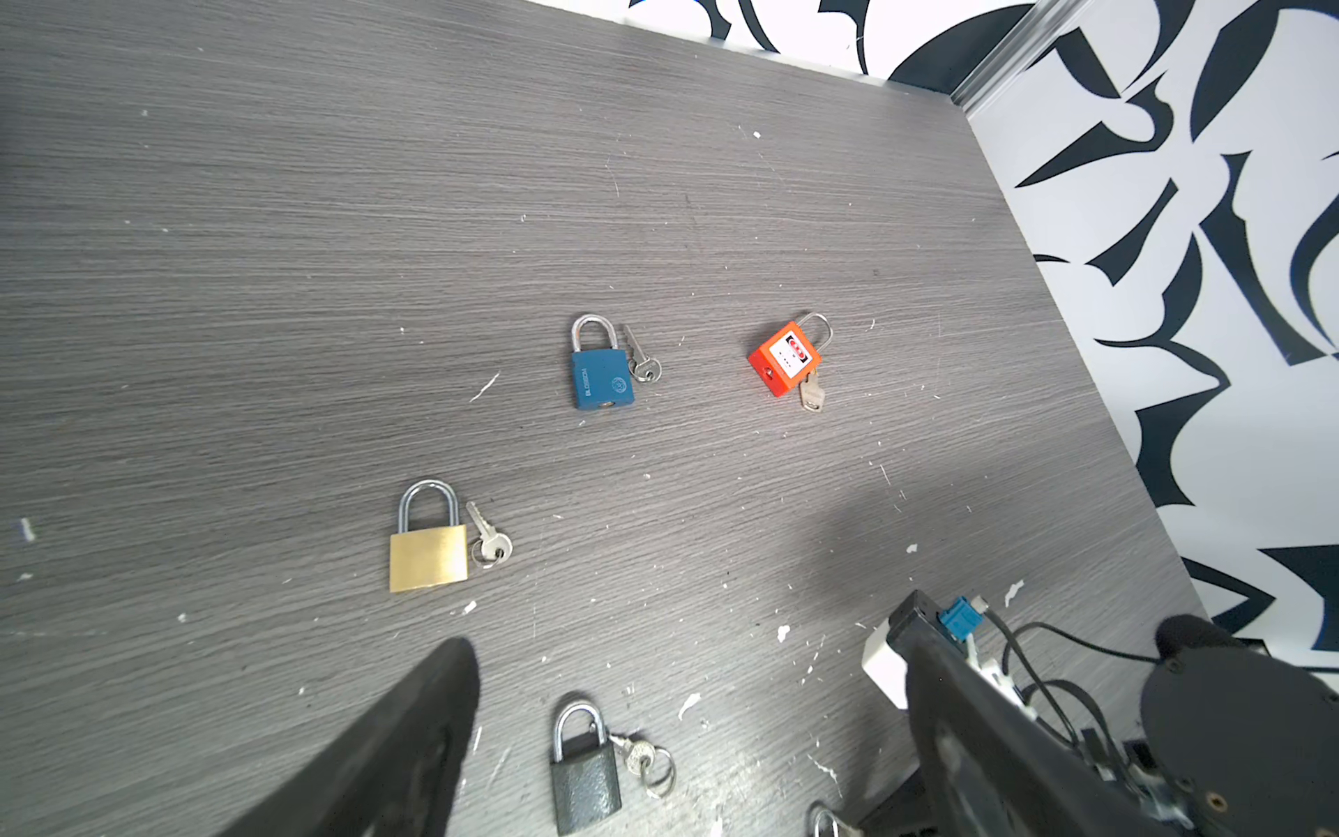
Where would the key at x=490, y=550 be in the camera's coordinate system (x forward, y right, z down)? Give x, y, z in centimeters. [25.9, -10.9, 7.8]
